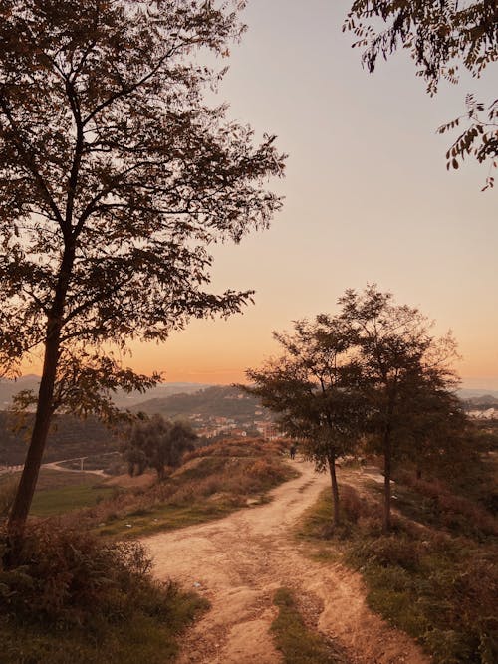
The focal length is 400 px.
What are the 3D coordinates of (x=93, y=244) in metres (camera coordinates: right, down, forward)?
(-3.17, -1.78, 8.16)

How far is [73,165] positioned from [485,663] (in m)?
10.9

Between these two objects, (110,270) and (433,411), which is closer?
(110,270)

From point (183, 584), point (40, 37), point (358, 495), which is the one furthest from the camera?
point (358, 495)

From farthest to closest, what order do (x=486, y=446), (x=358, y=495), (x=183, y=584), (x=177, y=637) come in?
(x=486, y=446)
(x=358, y=495)
(x=183, y=584)
(x=177, y=637)

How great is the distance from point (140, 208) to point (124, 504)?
25.3 meters

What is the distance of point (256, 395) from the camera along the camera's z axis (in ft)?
60.1

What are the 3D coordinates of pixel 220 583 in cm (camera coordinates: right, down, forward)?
(-82, 729, 1160)

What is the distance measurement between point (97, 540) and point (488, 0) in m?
11.0

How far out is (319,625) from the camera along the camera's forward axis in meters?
8.38

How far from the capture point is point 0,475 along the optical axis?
261 feet

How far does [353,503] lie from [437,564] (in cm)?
1199

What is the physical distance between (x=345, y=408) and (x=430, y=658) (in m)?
10.9

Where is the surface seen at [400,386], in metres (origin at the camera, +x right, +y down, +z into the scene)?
(6.10, 2.20, 16.09)

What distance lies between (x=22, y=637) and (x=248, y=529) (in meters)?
14.0

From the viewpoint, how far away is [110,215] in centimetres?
836

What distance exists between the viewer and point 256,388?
61.0 ft

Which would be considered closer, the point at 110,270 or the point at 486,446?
the point at 110,270

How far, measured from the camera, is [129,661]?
641cm

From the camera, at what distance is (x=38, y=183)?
7434 millimetres

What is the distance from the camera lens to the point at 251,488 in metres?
28.5

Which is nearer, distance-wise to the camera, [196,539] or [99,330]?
[99,330]

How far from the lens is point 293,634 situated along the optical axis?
7770 mm
